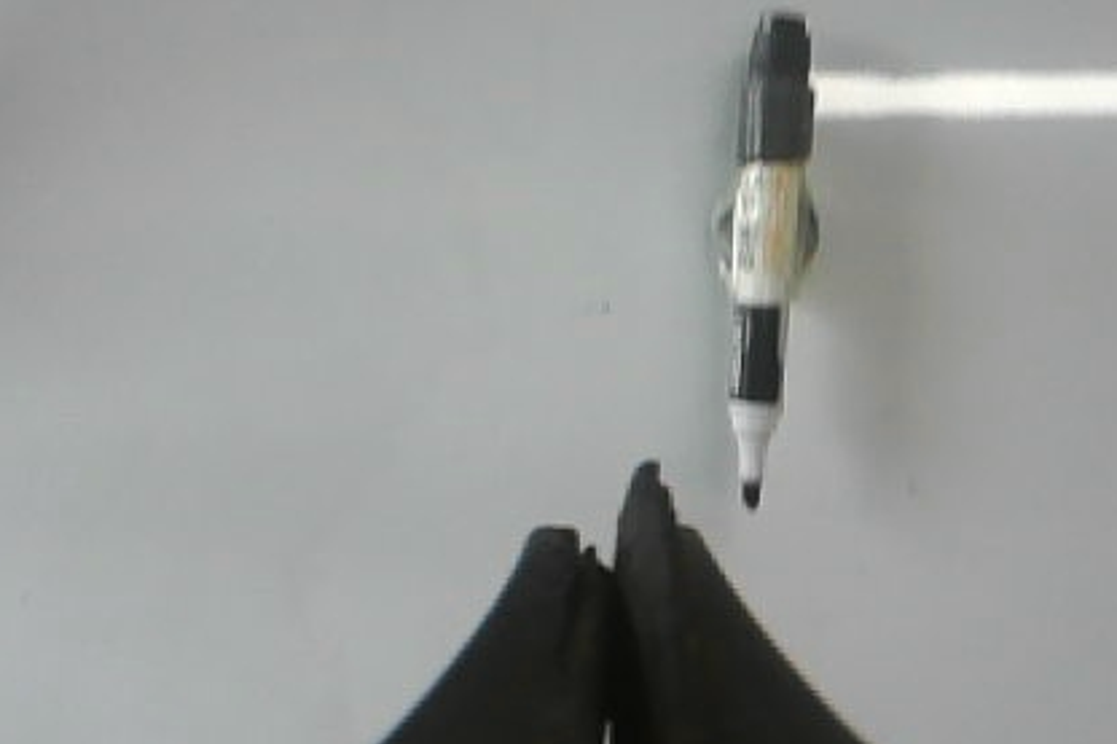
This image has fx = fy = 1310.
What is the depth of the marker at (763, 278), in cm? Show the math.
Actual span ≈ 13.1 cm
Opposite edges: (740, 478), (794, 13)
Span in the image = √((794 - 740)² + (478 - 13)²) = 468 px
Distance = focal length · actual span / span in the image = 1310 · 13.1 / 468 = 36.7 cm
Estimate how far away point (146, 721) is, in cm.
40.2
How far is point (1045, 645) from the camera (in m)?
0.38
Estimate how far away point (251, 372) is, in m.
0.39
